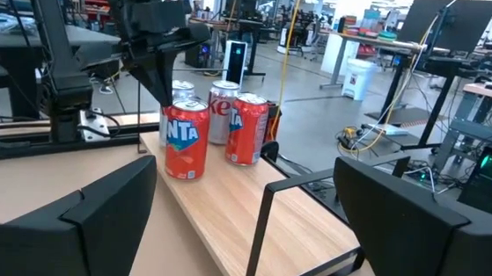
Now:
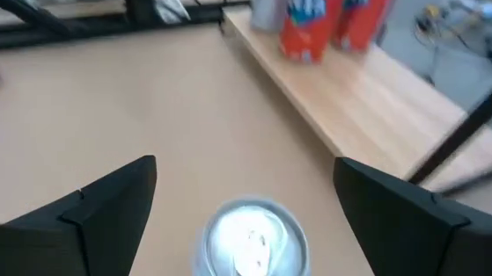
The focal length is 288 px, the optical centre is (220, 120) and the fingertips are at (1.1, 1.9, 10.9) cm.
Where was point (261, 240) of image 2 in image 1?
out of view
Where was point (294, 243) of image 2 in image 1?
out of view
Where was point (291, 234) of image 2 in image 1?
out of view
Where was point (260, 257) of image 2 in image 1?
out of view
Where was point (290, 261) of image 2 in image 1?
out of view
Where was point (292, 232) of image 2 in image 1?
out of view
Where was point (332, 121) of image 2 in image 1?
[213, 225]
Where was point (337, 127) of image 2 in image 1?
[217, 229]
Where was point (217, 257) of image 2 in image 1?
out of view
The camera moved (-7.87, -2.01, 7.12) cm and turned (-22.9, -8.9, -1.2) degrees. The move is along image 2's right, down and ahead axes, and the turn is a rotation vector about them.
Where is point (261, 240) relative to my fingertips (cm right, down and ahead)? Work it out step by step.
Match in image 1: out of view, so can't triangulate
Depth by eye: about 14.8 cm
Right of the camera = (x - centre x) * depth / focal length = (261 - 220) * 14.8 / 288 = 2.1 cm
Down from the camera = (y - centre y) * depth / focal length = (240 - 120) * 14.8 / 288 = 6.2 cm
Offset = (right, down, depth) - fingertips = (2.1, 6.2, 14.8) - (1.1, 1.9, 10.9) = (1.0, 4.3, 3.9) cm
Between the fingers? no
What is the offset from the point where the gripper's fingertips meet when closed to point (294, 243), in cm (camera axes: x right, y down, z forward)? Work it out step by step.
Match in image 1: out of view, so can't triangulate
Depth by eye: about 14.8 cm
Right of the camera = (x - centre x) * depth / focal length = (294 - 220) * 14.8 / 288 = 3.8 cm
Down from the camera = (y - centre y) * depth / focal length = (243 - 120) * 14.8 / 288 = 6.3 cm
Offset = (right, down, depth) - fingertips = (3.8, 6.3, 14.8) - (1.1, 1.9, 10.9) = (2.7, 4.4, 3.9) cm
Between the fingers? no
